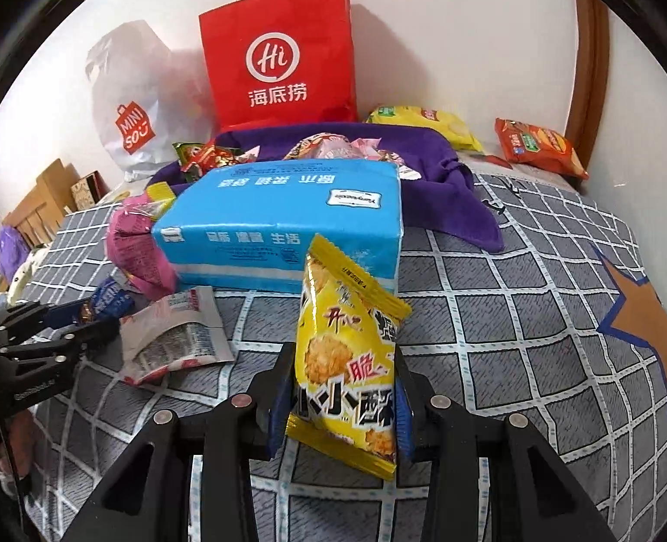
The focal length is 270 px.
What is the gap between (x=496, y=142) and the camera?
1.348ft

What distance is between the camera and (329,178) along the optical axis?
0.150 m

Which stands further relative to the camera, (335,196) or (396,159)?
(396,159)

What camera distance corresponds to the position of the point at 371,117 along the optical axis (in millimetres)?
356

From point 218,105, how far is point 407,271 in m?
0.407

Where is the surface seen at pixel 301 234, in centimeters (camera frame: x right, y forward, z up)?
(-1.6, 12.7, 1.8)

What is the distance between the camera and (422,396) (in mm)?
78

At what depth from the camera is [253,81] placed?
1.049 feet

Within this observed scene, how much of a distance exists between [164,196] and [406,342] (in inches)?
7.58

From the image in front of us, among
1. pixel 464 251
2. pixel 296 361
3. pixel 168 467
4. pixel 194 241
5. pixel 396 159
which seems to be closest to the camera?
pixel 168 467

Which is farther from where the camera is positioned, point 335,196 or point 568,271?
point 568,271

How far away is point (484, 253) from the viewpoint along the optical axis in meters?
0.182

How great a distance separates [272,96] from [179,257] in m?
0.312

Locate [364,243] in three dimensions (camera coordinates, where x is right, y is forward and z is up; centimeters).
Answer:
(1.4, 12.4, 1.3)

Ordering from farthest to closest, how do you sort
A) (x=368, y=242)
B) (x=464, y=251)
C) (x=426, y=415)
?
1. (x=464, y=251)
2. (x=368, y=242)
3. (x=426, y=415)

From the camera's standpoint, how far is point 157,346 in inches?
4.88

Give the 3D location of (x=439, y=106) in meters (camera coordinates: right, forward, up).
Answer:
(0.192, 0.397, 0.307)

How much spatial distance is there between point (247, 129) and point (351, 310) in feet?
1.309

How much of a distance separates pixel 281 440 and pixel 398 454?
51mm

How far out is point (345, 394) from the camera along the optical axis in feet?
0.284

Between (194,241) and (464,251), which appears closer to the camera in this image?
(194,241)

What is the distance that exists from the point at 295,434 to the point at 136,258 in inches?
6.52

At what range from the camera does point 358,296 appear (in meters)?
0.101
